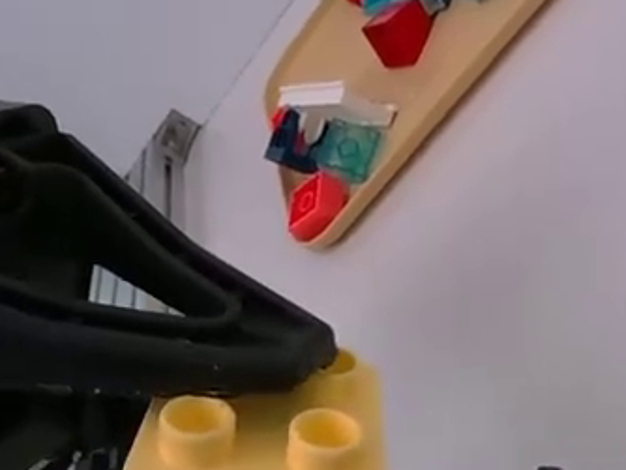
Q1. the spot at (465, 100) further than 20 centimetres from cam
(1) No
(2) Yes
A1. (2) Yes

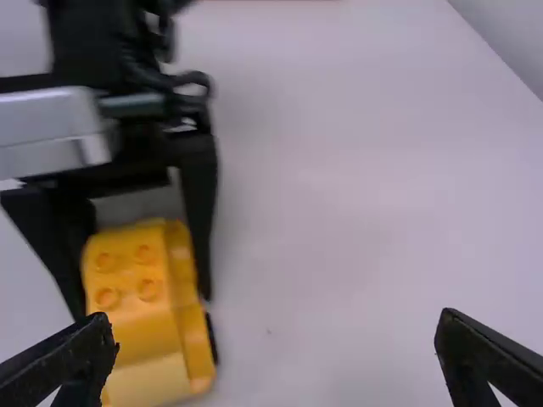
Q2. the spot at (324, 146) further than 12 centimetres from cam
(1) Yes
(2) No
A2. (1) Yes

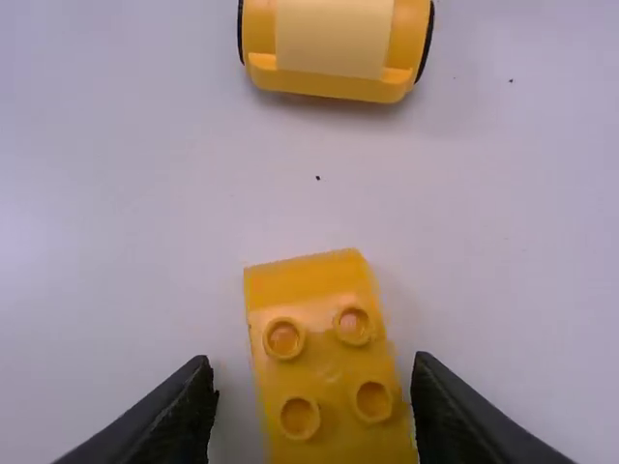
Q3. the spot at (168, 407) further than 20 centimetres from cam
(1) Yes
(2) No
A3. (2) No

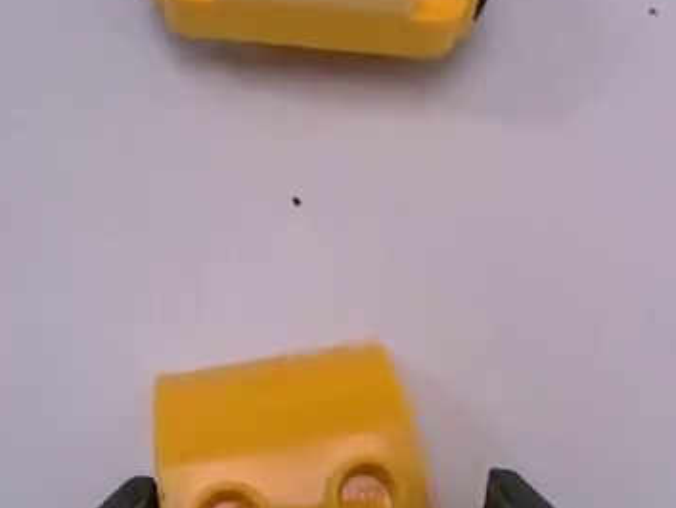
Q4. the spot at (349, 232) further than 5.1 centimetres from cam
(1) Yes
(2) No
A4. (1) Yes

